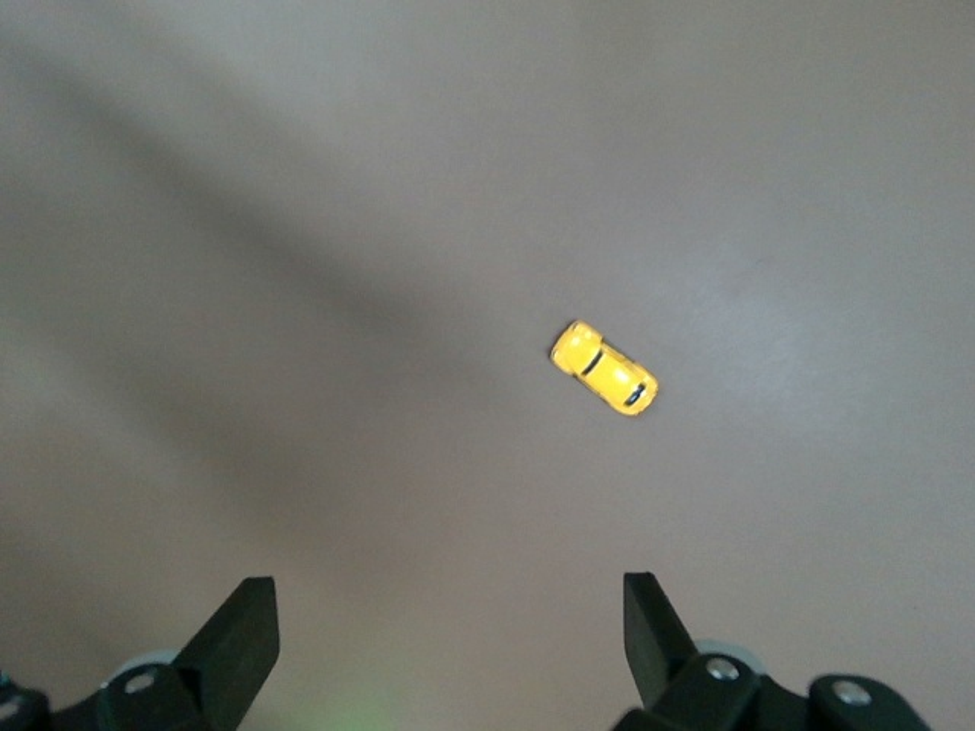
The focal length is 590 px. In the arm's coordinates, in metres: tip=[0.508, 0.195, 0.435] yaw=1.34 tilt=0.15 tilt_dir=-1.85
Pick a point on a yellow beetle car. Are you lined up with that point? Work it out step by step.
Yellow beetle car: pixel (620, 381)
Spot straight below the gripper: (539, 380)
Offset right in the image ≈ 0.076 m
Offset up in the image ≈ 0.004 m
Image right, in the arm's axes = (cos(yaw), sin(yaw)) = (cos(1.34), sin(1.34)) = (0.229, 0.973)
Image up, in the arm's axes = (-sin(yaw), cos(yaw)) = (-0.973, 0.229)
Move = offset right · image right + offset up · image up = 0.076 · (0.229, 0.973) + 0.004 · (-0.973, 0.229) = (0.014, 0.075) m
Target = tip + move = (0.508, 0.195) + (0.014, 0.075) = (0.522, 0.270) m
Distance to move = √(0.014² + 0.075²) = 0.076 m
Lined up (within 0.02 m)? 0.076 ≥ 0.02, so no
